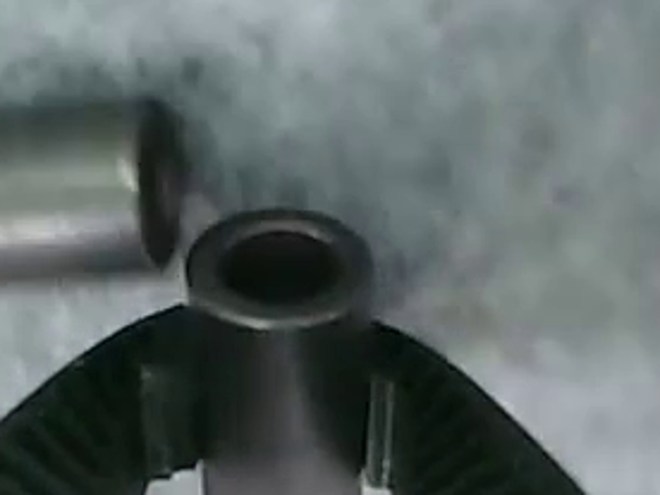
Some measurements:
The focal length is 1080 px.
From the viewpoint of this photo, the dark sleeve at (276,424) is 0.109 metres away.
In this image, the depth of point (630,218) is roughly 0.118 metres.
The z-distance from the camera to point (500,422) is 0.109 metres.
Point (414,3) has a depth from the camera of 0.102 metres.
